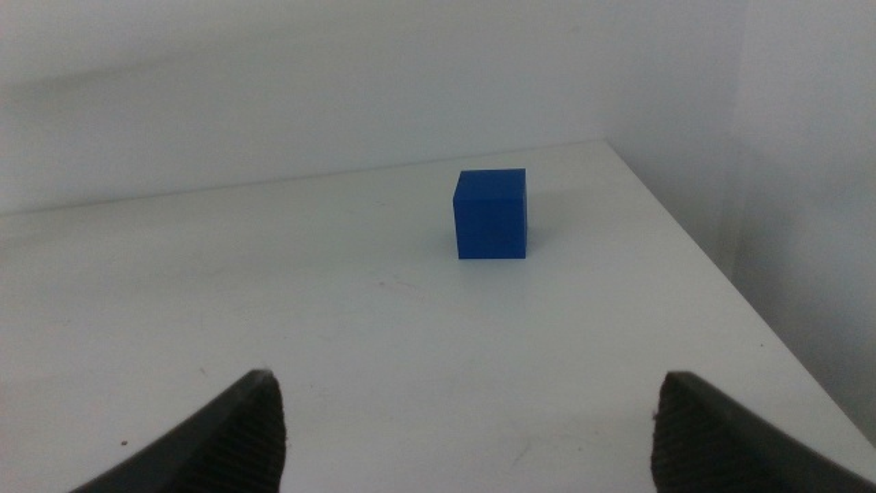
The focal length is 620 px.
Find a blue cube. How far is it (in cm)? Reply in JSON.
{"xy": [489, 214], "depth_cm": 43.1}
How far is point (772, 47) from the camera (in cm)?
55.3
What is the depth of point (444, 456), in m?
0.299
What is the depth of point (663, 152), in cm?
65.1
